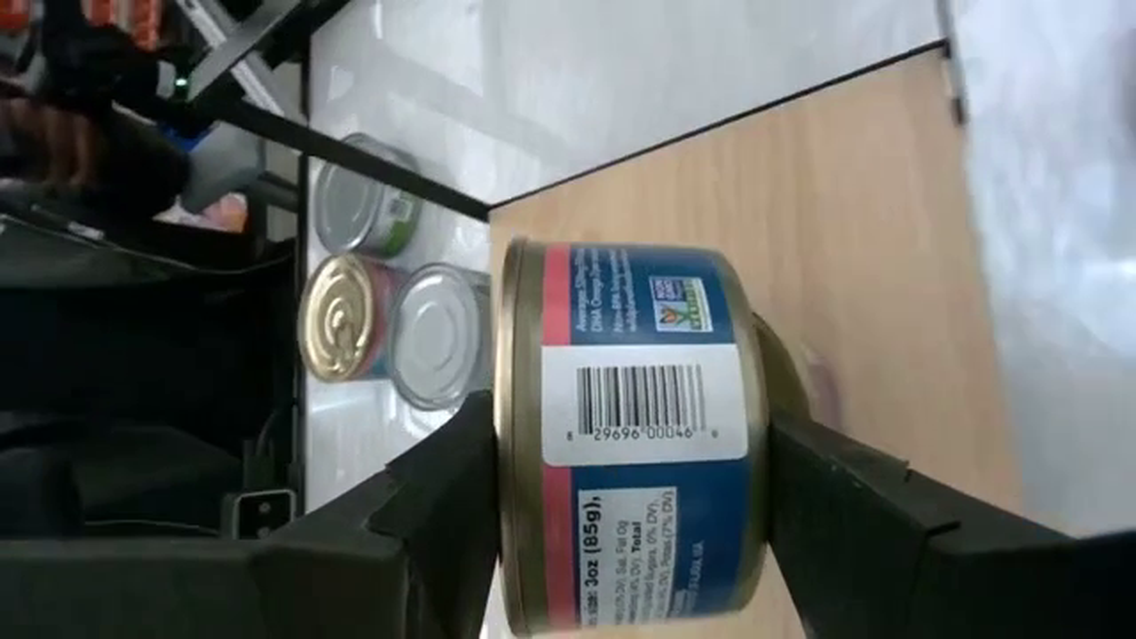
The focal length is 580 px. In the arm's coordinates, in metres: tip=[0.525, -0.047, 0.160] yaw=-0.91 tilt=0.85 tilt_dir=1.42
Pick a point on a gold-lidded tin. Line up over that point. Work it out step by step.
Gold-lidded tin: at (590, 284)
Where the gripper would land: (629, 419)
Gap right in the picture: about 0.006 m, after correcting for the viewing angle (in raw pixels, the point is left of the landing spot)
Gap up in the picture: about 0.021 m
Picture right, in the arm's axes = (cos(yaw), sin(yaw)) = (cos(-0.91), sin(-0.91)) = (0.614, -0.790)
Picture up, in the arm's axes = (-sin(yaw), cos(yaw)) = (0.790, 0.614)
Move = gap right * picture right + gap up * picture up = 0.006 * (0.614, -0.790) + 0.021 * (0.790, 0.614) = (0.020, 0.008) m
New position = tip + move = (0.525, -0.047) + (0.020, 0.008) = (0.545, -0.039) m
Distance to move = sqrt(0.020^2 + 0.008^2) = 0.022 m
Already lined up (within 0.02 m)? 0.022 >= 0.02, so no
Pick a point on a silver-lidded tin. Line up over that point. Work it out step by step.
Silver-lidded tin: at (364, 212)
Where the gripper would land: (629, 419)
Gap right in the picture: about -0.277 m
Gap up in the picture: about 0.148 m
Picture right, in the arm's axes = (cos(yaw), sin(yaw)) = (cos(-0.91), sin(-0.91)) = (0.614, -0.790)
Picture up, in the arm's axes = (-sin(yaw), cos(yaw)) = (0.790, 0.614)
Move = gap right * picture right + gap up * picture up = -0.277 * (0.614, -0.790) + 0.148 * (0.790, 0.614) = (-0.053, 0.310) m
New position = tip + move = (0.525, -0.047) + (-0.053, 0.310) = (0.472, 0.263) m
Distance to move = sqrt((-0.053)^2 + 0.310^2) = 0.314 m
Already lined up (within 0.02 m)? 0.314 >= 0.02, so no
